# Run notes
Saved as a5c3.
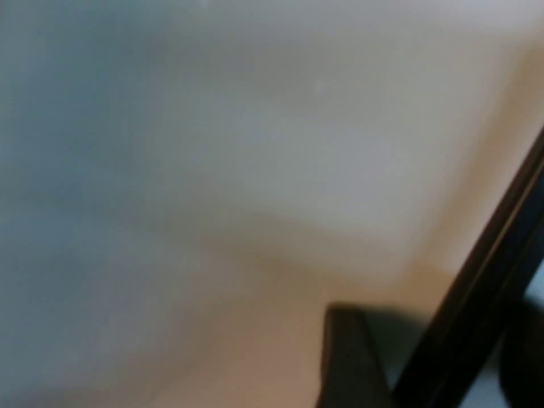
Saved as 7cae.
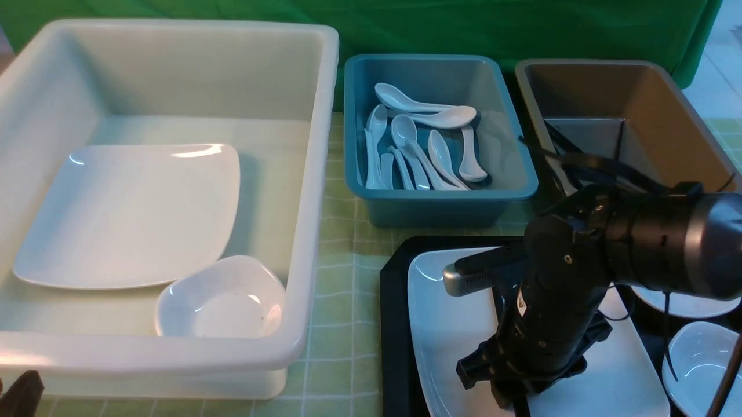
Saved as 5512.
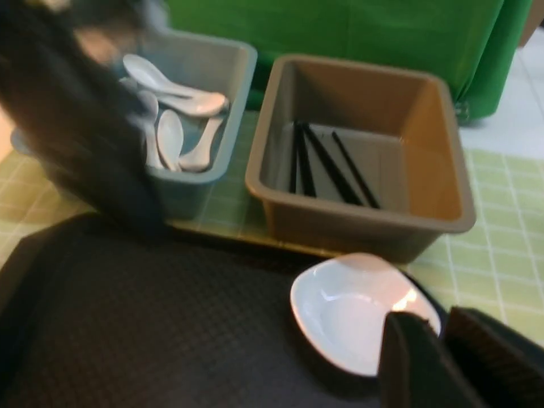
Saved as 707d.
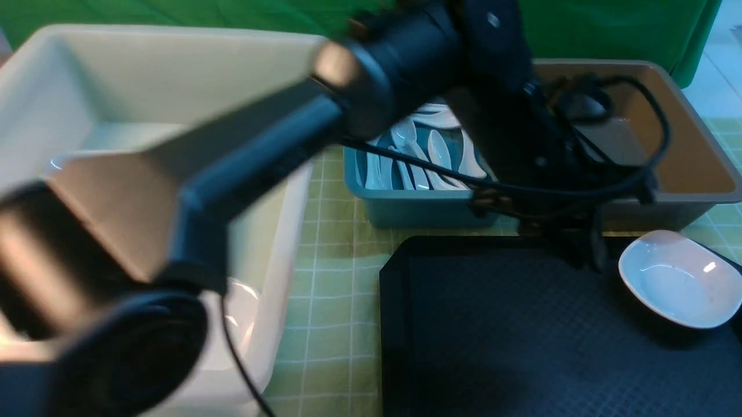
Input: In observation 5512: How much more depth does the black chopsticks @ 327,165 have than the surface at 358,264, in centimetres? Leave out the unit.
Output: 17.6
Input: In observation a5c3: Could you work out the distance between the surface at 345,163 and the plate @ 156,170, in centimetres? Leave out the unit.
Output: 4.1
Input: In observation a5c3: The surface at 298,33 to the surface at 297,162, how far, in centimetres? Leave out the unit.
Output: 2.6
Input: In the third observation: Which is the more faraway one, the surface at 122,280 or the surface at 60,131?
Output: surface at 122,280
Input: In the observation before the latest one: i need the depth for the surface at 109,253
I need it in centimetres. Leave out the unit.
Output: 56.0
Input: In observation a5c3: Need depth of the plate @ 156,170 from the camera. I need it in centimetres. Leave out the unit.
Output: 11.3
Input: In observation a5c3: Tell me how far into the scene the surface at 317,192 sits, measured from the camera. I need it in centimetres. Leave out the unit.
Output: 11.1
